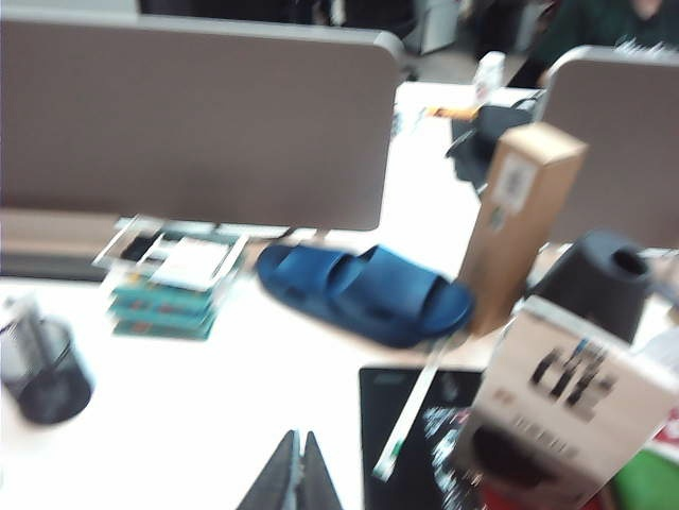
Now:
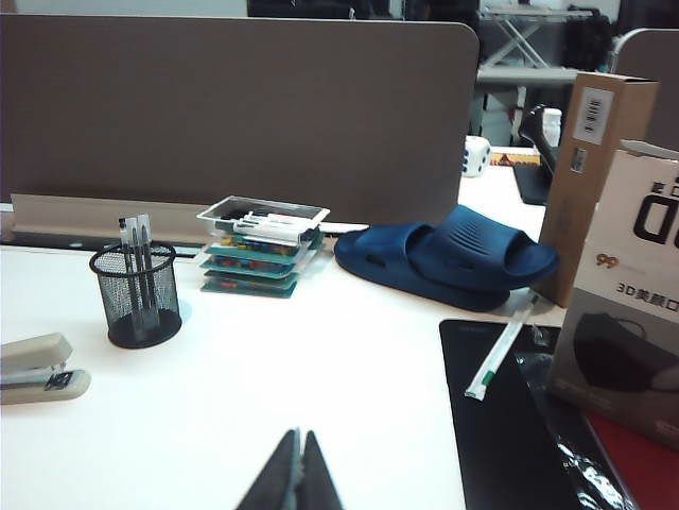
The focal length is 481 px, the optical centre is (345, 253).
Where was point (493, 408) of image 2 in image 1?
[399, 488]
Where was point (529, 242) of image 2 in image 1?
[446, 284]
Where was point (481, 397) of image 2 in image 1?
[386, 478]
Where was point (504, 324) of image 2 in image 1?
[419, 371]
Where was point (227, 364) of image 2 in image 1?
[141, 448]
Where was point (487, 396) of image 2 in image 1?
[394, 473]
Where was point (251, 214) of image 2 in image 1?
[159, 239]
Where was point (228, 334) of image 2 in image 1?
[142, 401]
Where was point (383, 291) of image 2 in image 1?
[304, 326]
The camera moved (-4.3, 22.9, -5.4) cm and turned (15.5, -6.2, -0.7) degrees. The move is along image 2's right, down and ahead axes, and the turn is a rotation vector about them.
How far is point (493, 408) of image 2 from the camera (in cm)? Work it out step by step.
Match in image 1: (399, 488)
Lens distortion: small
Corrected for the turn = (399, 488) rotated by (-15.5, 6.2, 0.7) degrees = (465, 688)
Disparity in y = 688 − 408 = 280 px
Pixels from centre = 688 − 253 = 435 px
Depth = (focal length × move down − pixels from centre × move ahead) / disparity = (481 × 22.9 − 435 × (-5.4)) / 280 = (11014.9 − (-2349)) / 280 = 13363.9 / 280 = 47.7 cm
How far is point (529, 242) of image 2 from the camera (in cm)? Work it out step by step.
Match in image 1: (446, 284)
Lens distortion: small
Corrected for the turn = (446, 284) rotated by (-15.5, 6.2, 0.7) degrees = (509, 425)
Disparity in y = 425 − 242 = 183 px
Pixels from centre = 425 − 253 = 172 px
Depth = (focal length × move down − pixels from centre × move ahead) / disparity = (481 × 22.9 − 172 × (-5.4)) / 183 = (11014.9 − (-928.8)) / 183 = 11943.7 / 183 = 65.3 cm
